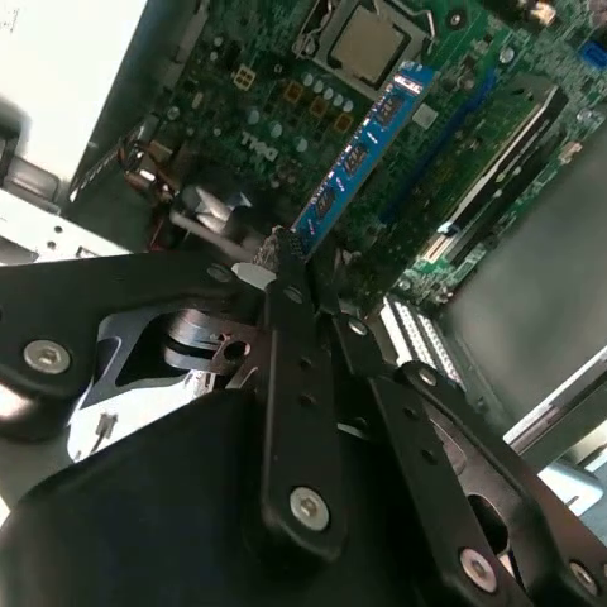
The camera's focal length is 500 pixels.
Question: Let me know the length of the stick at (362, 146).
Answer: 6.3 cm.

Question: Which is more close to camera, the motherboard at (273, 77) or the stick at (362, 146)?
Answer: The stick.

